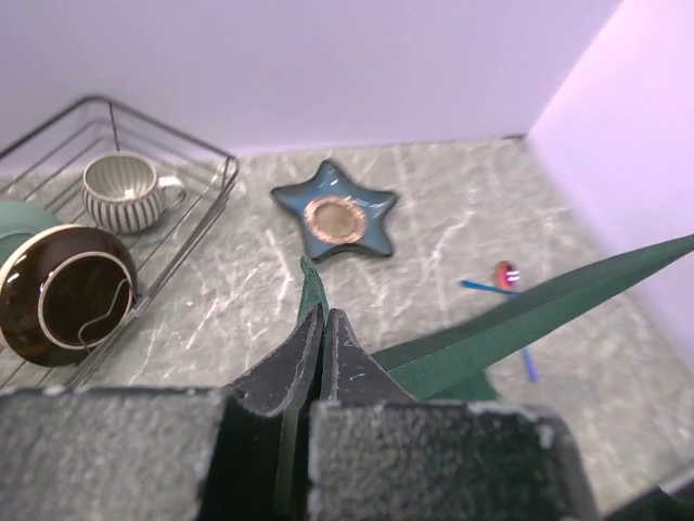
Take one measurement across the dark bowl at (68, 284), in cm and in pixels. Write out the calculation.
True size ≈ 15.4 cm
Edge pixels: (68, 225), (68, 364)
Size in the image = 364 - 225 = 139 px
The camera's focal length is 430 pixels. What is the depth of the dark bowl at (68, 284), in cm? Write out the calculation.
Distance = focal length * true size / size in the image = 430 * 15.4 / 139 = 47.6 cm
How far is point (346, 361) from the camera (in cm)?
9.2
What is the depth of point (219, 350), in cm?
56.0
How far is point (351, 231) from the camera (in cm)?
71.3
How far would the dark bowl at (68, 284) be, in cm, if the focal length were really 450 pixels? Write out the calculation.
Distance = focal length * true size / size in the image = 450 * 15.4 / 139 = 49.9 cm
